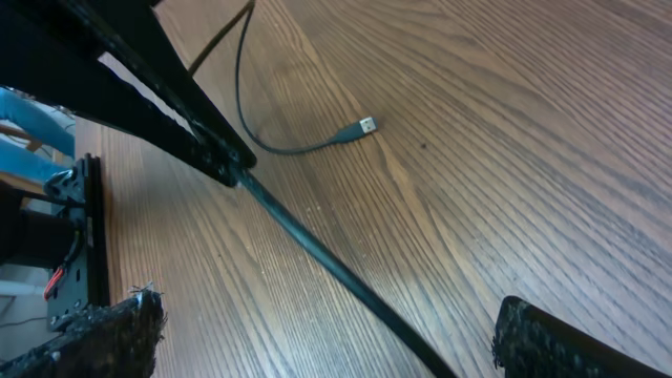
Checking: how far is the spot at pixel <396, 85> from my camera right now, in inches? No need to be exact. 13 in
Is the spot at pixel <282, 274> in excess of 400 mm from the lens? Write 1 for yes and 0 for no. 0
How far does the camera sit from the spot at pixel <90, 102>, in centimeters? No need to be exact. 9 cm
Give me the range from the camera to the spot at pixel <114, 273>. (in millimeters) 417 mm
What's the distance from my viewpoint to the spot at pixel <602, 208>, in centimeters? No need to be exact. 22 cm
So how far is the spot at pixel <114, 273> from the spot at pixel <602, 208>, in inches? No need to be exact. 20 in
